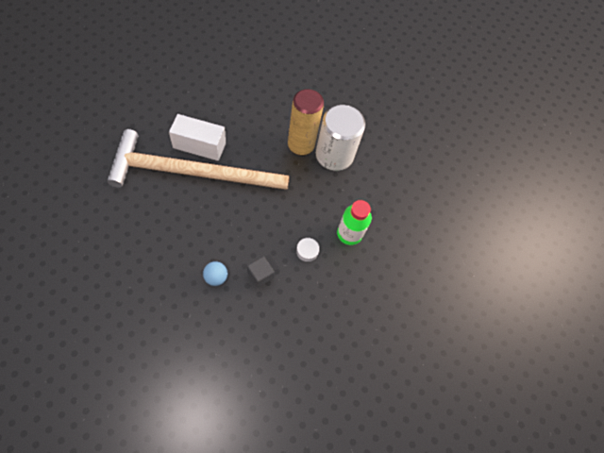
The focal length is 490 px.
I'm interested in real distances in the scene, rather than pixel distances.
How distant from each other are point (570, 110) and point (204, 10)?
81.6 cm

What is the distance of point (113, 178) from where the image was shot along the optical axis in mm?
858

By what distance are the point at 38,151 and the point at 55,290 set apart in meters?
0.281

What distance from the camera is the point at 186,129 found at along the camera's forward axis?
2.902ft

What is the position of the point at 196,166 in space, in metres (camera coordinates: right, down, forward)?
(-0.192, -0.110, 0.886)

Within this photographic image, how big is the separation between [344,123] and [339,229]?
186 millimetres

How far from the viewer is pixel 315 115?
0.839m

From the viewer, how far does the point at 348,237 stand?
0.851 m

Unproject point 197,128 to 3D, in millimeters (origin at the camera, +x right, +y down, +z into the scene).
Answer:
(-191, -179, 888)

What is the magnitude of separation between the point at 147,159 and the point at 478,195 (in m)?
0.624

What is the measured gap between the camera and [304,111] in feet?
2.716

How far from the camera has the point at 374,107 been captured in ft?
3.322

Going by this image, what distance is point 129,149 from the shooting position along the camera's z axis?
892mm

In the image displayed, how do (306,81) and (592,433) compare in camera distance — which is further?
(306,81)

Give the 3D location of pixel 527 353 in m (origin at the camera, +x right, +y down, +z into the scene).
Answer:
(0.371, 0.209, 0.827)

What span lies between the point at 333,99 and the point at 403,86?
15.6cm

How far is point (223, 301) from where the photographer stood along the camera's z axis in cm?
81.2

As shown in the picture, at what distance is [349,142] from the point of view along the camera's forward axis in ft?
2.804

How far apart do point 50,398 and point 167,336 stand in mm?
192
